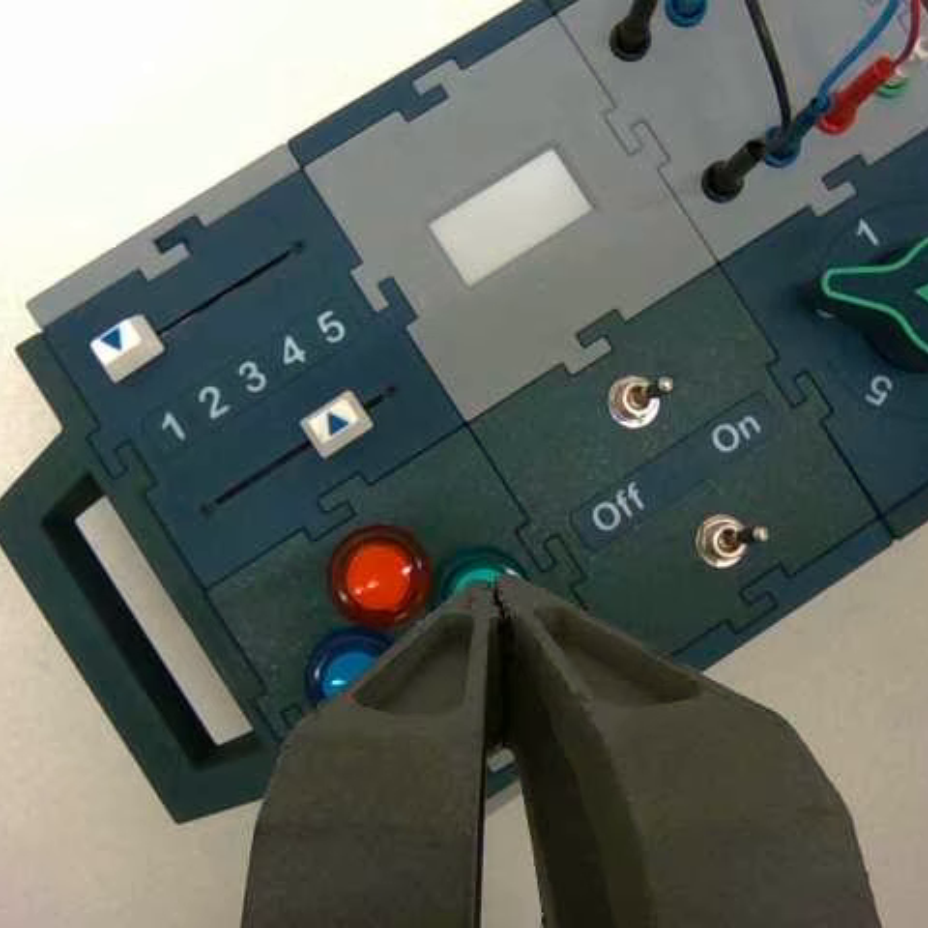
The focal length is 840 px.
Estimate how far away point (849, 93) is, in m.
0.27
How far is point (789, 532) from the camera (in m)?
0.27
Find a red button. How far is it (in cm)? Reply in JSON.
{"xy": [381, 565], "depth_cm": 26.1}
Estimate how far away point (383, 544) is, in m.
0.26
